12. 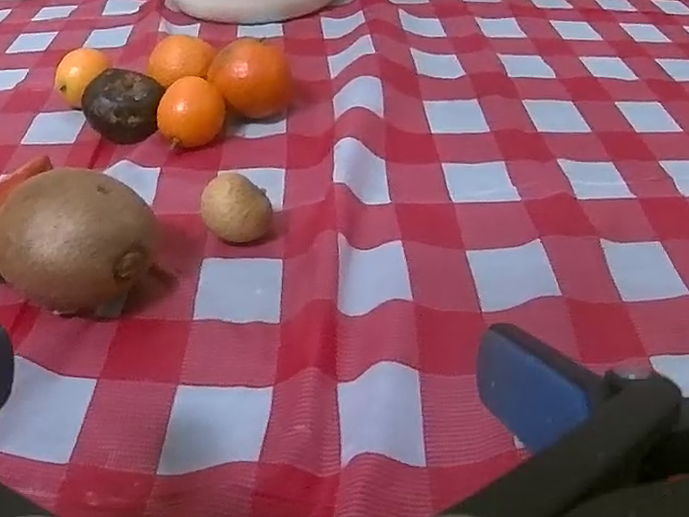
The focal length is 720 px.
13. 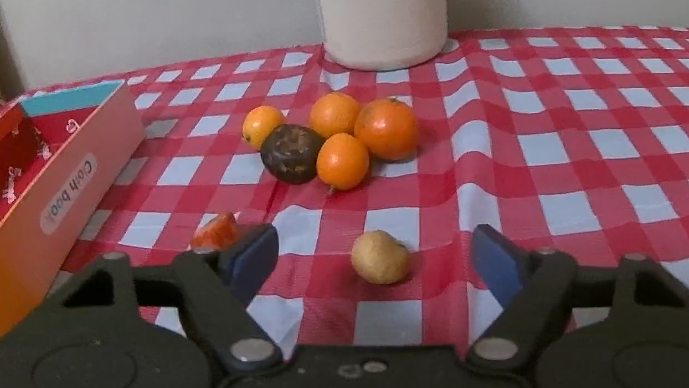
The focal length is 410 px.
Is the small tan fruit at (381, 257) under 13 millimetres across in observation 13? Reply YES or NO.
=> NO
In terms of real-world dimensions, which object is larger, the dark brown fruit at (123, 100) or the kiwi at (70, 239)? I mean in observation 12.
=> the kiwi
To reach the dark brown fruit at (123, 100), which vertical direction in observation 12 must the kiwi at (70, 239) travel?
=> up
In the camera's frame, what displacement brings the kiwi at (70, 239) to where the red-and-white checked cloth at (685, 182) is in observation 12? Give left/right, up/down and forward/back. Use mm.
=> 258 millimetres to the right / 15 millimetres up / 61 millimetres forward
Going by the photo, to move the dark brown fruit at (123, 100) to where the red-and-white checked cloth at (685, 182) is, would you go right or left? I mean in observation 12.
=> right
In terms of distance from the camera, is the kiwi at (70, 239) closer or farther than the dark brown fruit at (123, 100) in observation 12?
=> closer
